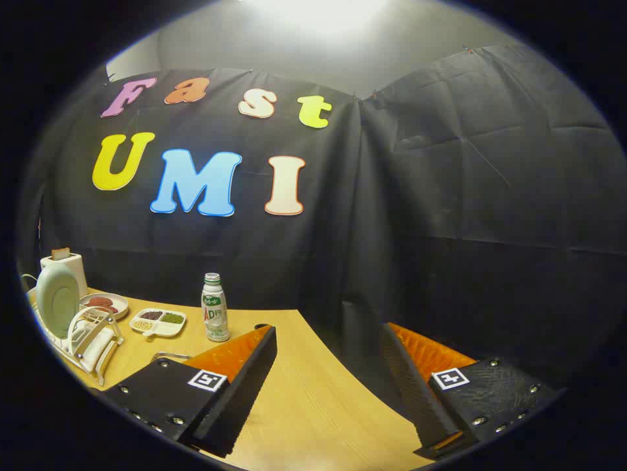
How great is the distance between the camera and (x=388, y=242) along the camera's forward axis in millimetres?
861

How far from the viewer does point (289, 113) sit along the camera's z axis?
952mm

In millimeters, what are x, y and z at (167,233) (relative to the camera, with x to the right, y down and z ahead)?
(-576, -14, 702)

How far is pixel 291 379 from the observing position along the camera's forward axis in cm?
29.8

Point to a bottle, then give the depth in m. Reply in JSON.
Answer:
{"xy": [215, 307], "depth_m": 0.440}

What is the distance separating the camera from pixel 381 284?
32.69 inches

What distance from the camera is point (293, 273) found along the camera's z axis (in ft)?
3.074

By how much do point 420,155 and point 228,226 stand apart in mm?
842

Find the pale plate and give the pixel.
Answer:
(55,299)

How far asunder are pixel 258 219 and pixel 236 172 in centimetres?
25.4

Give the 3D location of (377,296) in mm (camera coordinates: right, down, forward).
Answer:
(262, 291, 829)

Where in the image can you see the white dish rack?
(87, 343)

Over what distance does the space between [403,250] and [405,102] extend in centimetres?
84.1

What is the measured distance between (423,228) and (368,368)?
0.694 m

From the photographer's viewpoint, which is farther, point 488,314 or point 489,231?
point 489,231

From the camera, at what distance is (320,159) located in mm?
1019

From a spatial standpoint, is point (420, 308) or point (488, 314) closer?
point (488, 314)

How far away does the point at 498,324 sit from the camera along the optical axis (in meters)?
0.384

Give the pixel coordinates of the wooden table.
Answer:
(313, 405)

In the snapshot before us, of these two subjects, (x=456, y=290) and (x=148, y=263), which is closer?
(x=456, y=290)

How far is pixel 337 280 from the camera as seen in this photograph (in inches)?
40.47

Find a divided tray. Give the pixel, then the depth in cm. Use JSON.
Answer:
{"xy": [158, 322], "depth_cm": 40.7}

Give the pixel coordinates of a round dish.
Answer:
(104, 304)
